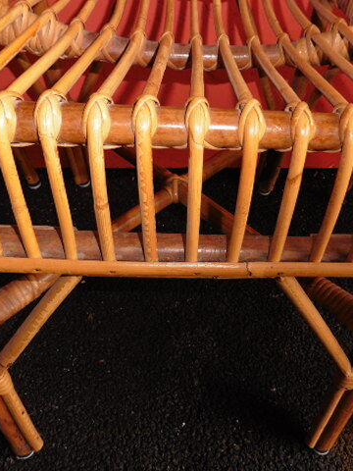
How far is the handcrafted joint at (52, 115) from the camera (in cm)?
27.0
